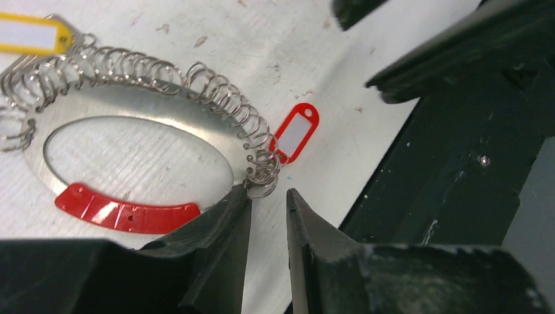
1. Would choosing the yellow tag near column 31, row 35 be an error if the request was for whichever of the yellow tag near column 31, row 35 and the red tag near column 297, row 127 is further left in the image?
no
2. In the camera's view, which way would the yellow tag near column 31, row 35 need to slide to line up with the red tag near column 297, row 127: left or right?
right
